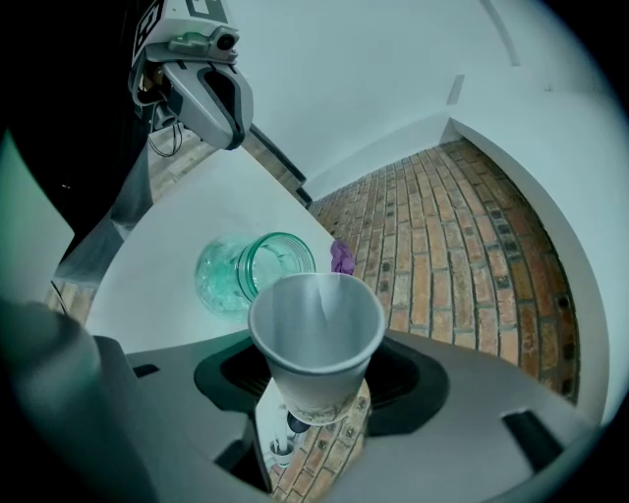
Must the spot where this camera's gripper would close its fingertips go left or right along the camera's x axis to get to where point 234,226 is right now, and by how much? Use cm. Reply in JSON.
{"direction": "left", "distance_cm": 18.1}

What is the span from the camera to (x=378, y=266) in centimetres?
53.0

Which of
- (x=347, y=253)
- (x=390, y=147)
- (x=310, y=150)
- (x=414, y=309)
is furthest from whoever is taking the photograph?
(x=310, y=150)

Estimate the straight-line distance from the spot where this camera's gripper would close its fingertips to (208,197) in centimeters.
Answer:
33.8

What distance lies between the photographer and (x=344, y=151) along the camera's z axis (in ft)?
3.562

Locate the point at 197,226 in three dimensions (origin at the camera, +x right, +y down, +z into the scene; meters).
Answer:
(-0.245, -0.057, 0.254)

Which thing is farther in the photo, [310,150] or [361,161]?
[310,150]

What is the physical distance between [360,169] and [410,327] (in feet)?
3.925

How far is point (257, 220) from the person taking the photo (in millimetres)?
355

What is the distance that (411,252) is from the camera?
18.48 inches

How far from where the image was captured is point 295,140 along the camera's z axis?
1175 millimetres

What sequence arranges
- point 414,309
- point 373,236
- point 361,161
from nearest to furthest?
1. point 414,309
2. point 373,236
3. point 361,161

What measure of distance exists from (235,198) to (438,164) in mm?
981

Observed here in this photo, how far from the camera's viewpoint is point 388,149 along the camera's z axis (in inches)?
35.55

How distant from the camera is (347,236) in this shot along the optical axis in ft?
2.534

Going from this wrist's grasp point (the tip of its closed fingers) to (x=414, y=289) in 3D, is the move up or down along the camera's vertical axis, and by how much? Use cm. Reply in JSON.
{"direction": "down", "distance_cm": 5.2}

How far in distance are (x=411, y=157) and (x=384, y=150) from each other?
0.682 feet

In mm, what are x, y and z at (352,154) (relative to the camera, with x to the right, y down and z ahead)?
(294, -818, 1068)

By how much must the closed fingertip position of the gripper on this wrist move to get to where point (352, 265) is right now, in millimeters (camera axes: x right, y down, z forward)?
(143, -10, 447)

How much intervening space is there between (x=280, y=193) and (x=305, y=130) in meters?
1.104

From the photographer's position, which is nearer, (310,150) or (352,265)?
(352,265)

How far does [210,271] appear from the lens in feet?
0.841

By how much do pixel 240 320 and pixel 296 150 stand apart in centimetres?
149.8

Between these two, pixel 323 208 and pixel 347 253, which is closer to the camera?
pixel 347 253

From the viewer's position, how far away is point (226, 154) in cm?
30.9

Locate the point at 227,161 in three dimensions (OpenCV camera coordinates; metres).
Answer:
(-0.227, -0.238, 0.310)

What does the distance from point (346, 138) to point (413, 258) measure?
3.581 feet
